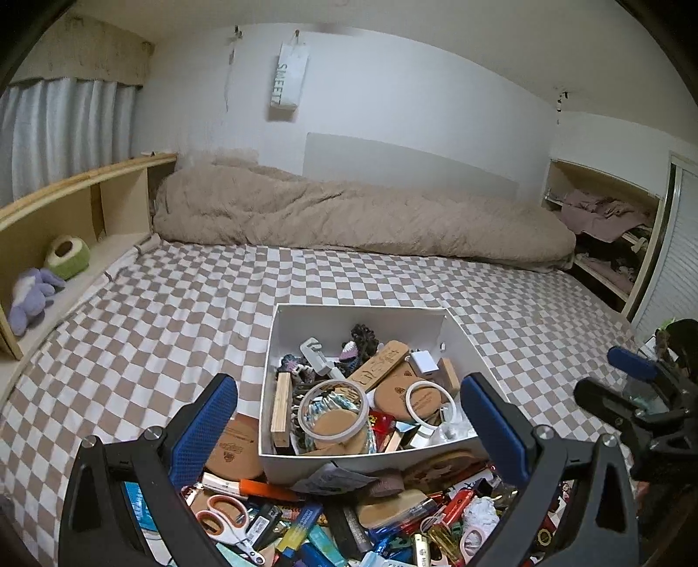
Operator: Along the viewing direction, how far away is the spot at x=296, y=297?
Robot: 63.7cm
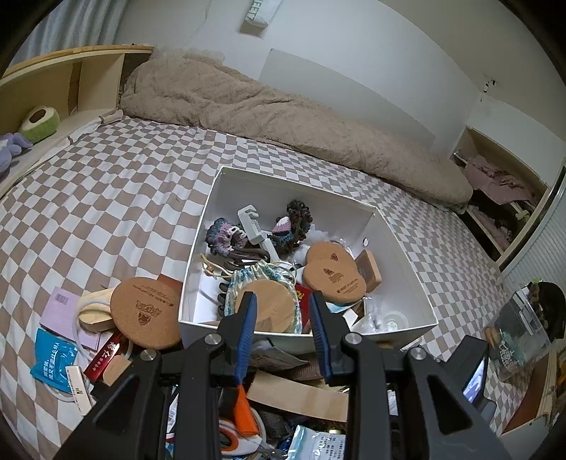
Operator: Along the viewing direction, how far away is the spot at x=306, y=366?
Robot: 18.8cm
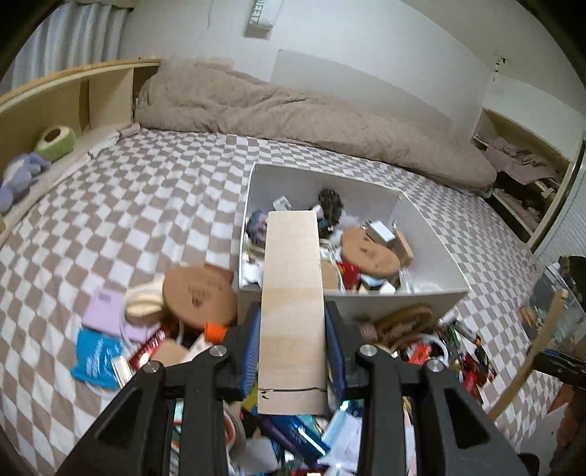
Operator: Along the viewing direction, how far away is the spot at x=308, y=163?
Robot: 68.2cm
